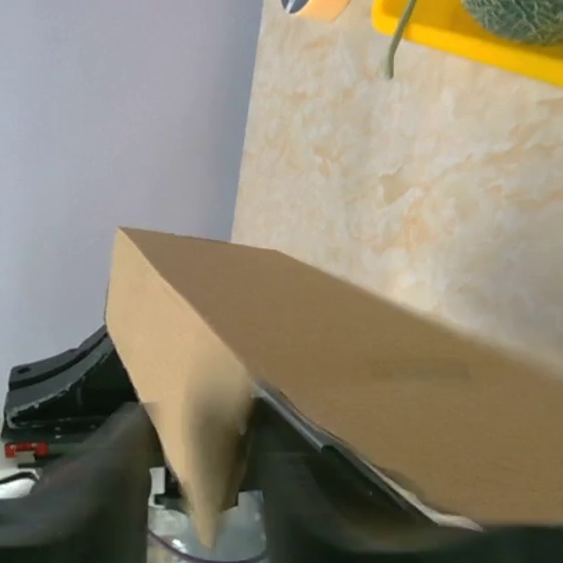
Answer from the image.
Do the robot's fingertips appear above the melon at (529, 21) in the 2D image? no
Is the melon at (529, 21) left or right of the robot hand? right
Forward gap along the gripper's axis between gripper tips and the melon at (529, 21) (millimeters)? 198
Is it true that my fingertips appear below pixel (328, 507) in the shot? no
